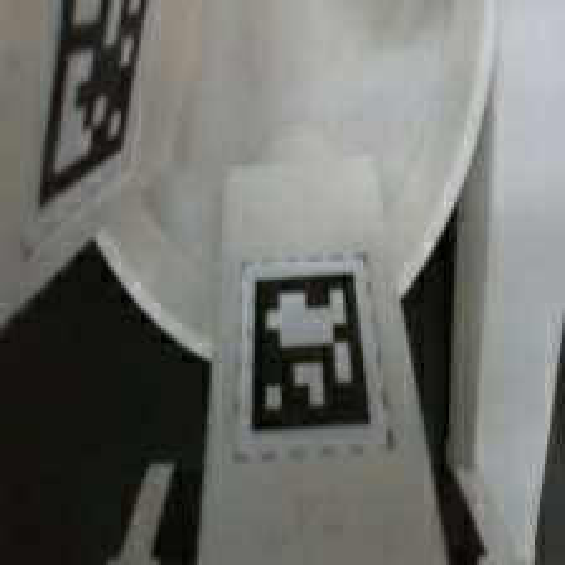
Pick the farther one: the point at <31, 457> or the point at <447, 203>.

the point at <31, 457>

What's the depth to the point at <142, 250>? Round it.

11 cm

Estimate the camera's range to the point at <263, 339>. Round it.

8 cm

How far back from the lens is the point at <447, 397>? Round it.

15 cm

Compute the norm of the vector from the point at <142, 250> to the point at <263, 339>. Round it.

5 cm

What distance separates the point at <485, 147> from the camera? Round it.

10 cm

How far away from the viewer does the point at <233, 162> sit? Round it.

12 cm

